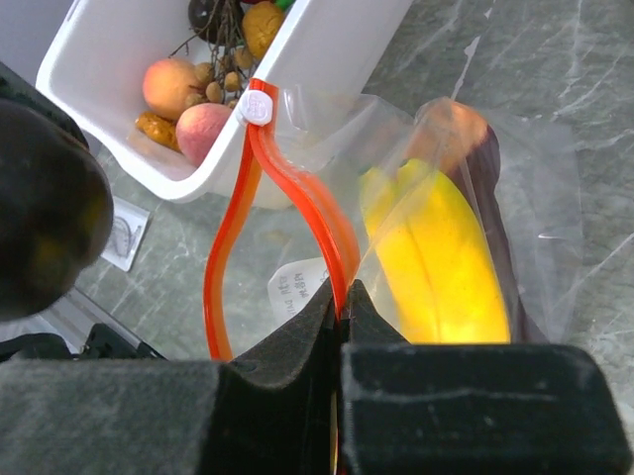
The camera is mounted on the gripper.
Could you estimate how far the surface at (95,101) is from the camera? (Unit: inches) ~20.0 inches.
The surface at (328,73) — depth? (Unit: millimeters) ~370 millimeters.
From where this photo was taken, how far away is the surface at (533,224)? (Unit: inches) ~12.8 inches.
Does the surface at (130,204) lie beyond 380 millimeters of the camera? Yep.
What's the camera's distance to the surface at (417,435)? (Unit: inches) ~1.1 inches.
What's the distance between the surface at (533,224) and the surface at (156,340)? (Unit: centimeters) ~43.3 centimeters.
